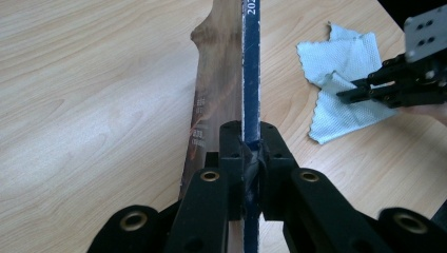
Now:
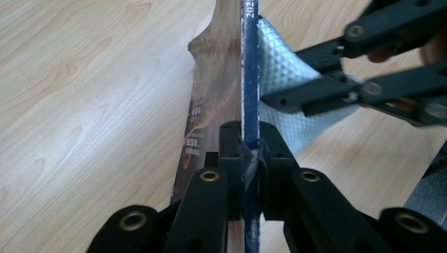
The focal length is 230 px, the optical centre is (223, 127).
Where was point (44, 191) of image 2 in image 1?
[102, 162]
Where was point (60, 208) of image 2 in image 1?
[113, 180]
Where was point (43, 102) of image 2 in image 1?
[115, 86]
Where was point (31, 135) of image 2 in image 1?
[100, 111]
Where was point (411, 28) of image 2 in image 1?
moved
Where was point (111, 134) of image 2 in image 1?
[167, 123]
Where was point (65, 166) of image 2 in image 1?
[124, 143]
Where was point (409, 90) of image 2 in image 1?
moved
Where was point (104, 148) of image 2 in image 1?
[159, 134]
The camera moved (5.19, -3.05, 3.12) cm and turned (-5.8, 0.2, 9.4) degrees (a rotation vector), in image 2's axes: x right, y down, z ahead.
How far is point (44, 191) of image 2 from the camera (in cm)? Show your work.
Same point in image 1: (102, 162)
Lens distortion: small
Corrected for the turn = (102, 162) rotated by (5.8, -0.2, -9.4) degrees = (108, 158)
Disparity in x = 108 − 44 = 64 px
Pixels from centre = 108 − 223 = -115 px
Depth = (focal length × move right − pixels from centre × move ahead) / disparity = (230 × 5.19 − (-115) × 3.12) / 64 = (1193.7 − (-358.8)) / 64 = 1552.5 / 64 = 24.3 cm
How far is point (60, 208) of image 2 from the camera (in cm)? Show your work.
Same point in image 1: (113, 180)
Lens distortion: small
Corrected for the turn = (113, 180) rotated by (5.8, -0.2, -9.4) degrees = (122, 173)
Disparity in x = 122 − 60 = 62 px
Pixels from centre = 122 − 223 = -101 px
Depth = (focal length × move right − pixels from centre × move ahead) / disparity = (230 × 5.19 − (-101) × 3.12) / 62 = (1193.7 − (-315.12)) / 62 = 1508.82 / 62 = 24.3 cm
